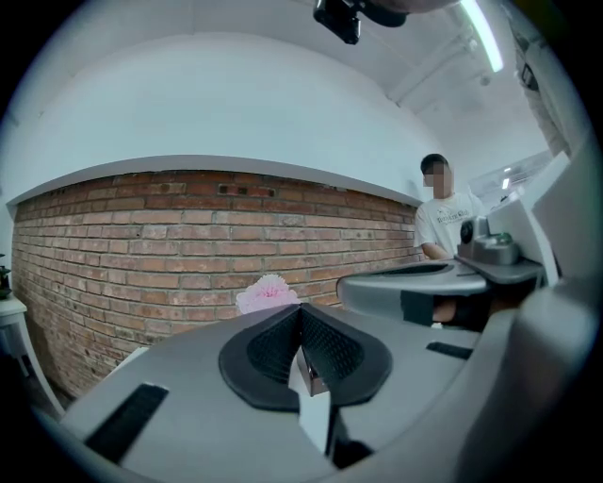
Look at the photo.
Input: The spot at (334, 320) — depth?
Output: Approx. 79 millimeters
Input: In this image, which is closer: the spot at (259, 133) or the spot at (396, 185)?
Output: The spot at (259, 133)
Input: What's the camera's distance to the spot at (403, 244)?
Output: Approx. 860 millimeters
